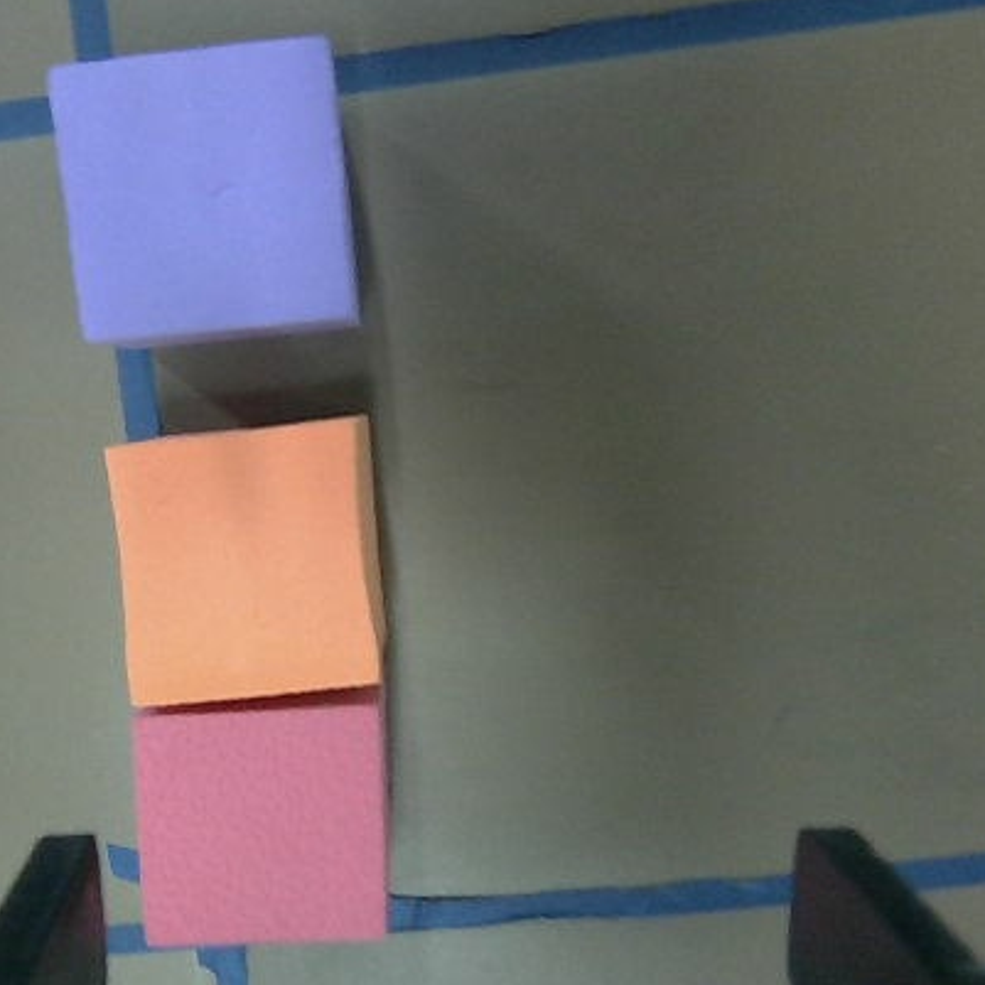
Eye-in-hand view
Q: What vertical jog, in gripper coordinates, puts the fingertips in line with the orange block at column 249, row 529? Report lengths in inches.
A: Up: 1.0 in.
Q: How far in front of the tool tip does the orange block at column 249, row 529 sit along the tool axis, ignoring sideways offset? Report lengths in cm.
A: 11.4 cm.
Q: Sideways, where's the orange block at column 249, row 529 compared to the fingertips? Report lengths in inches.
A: Left: 1.6 in.
